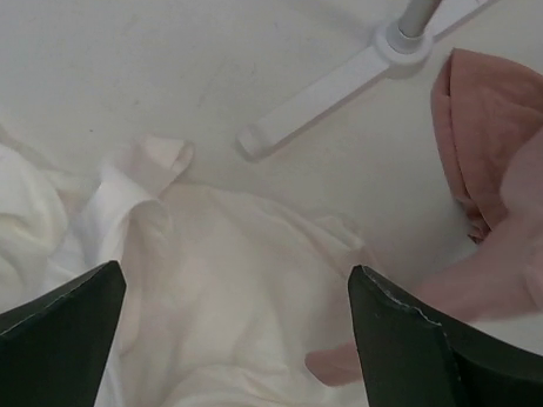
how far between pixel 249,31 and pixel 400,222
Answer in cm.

Around 24.7 centimeters, point to point.

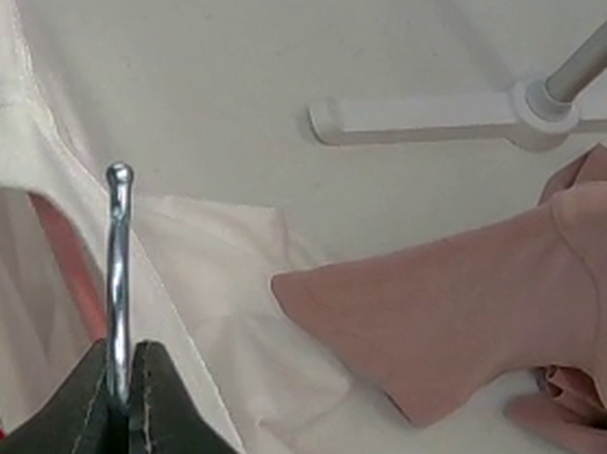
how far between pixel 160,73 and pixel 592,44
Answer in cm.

Around 30.4 centimeters, point to point.

